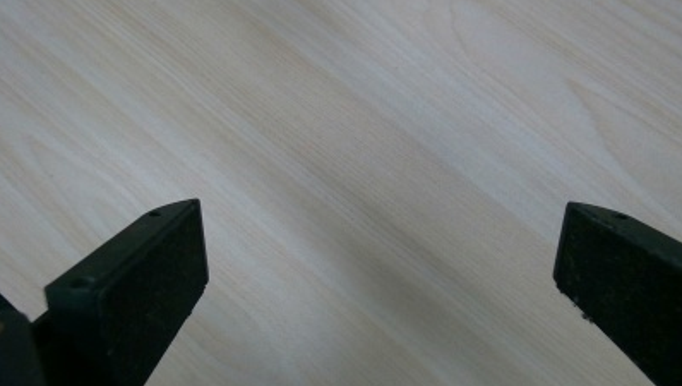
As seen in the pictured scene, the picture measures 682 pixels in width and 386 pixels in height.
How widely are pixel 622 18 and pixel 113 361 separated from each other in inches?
9.47

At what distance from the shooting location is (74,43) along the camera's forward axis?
0.654 ft

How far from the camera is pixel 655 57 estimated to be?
0.578 ft

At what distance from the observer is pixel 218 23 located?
19.4 centimetres

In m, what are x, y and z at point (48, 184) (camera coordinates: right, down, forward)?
(-0.150, -0.004, 0.192)

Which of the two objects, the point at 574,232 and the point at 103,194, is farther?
the point at 103,194

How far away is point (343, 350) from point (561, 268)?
0.112 meters

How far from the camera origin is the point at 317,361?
0.567 ft

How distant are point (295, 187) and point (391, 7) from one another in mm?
104

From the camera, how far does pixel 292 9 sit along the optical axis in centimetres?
19.2

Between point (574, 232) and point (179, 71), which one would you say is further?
point (179, 71)

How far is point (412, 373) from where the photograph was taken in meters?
0.169

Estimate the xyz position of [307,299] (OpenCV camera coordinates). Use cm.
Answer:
(-1.6, 5.0, 17.6)

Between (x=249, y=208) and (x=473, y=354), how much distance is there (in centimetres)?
12.5

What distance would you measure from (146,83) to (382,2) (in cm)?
12.9

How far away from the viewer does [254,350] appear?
6.91 inches

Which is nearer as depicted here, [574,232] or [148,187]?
[574,232]

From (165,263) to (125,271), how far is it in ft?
0.036

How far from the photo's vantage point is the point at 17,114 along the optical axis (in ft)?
0.648

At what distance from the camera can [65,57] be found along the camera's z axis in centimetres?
19.9

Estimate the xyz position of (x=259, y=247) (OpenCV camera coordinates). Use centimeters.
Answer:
(-3.9, 2.6, 18.0)
